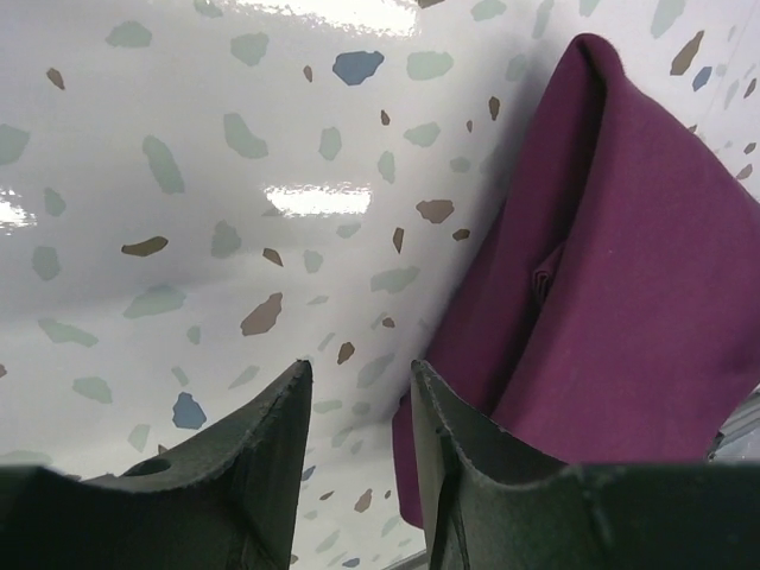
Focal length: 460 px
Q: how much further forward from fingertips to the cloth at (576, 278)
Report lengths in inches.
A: Along where the gripper points, the separation between its tips and the cloth is 1.4 inches.
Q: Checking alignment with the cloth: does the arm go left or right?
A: To reach the cloth, the hand has to go right.
